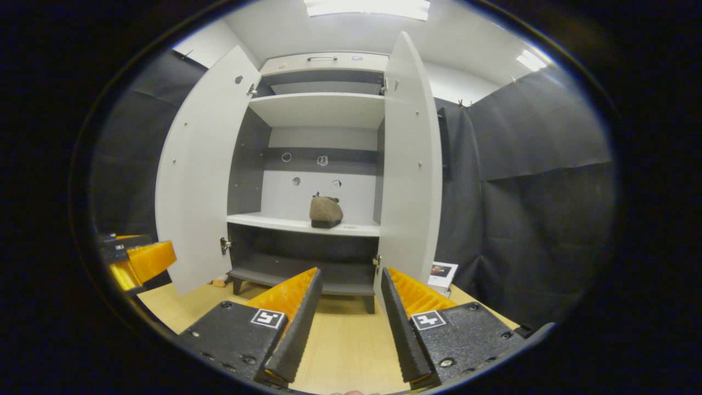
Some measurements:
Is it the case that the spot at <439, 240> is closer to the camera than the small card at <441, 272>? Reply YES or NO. NO
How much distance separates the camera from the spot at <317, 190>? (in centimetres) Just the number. 71.9
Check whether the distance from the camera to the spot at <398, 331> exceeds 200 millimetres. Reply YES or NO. NO
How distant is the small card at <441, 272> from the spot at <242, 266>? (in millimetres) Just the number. 766
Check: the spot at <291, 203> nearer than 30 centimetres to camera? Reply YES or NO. NO
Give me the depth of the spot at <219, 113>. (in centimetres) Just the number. 31.2
